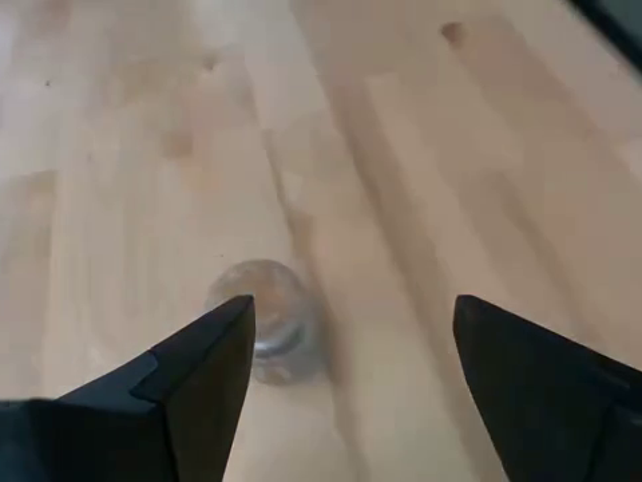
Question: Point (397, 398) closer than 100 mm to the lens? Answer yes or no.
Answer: no

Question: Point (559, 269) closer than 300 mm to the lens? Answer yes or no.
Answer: yes

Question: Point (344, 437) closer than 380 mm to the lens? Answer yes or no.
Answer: yes

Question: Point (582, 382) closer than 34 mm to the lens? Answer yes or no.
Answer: no

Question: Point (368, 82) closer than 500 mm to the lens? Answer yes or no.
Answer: yes

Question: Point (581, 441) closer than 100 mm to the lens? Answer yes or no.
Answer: yes

